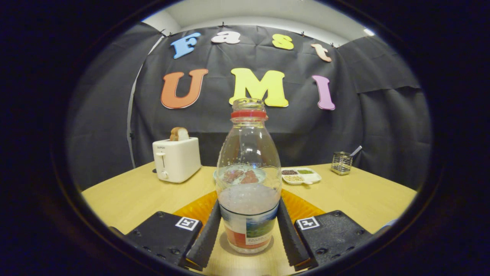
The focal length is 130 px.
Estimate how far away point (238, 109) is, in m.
0.095
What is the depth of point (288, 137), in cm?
67.5
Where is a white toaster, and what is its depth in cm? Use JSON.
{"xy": [176, 153], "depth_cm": 35.6}
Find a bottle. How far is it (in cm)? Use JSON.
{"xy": [249, 181], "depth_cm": 8.7}
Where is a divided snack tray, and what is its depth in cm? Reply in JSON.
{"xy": [305, 175], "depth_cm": 44.1}
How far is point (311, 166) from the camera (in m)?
0.575
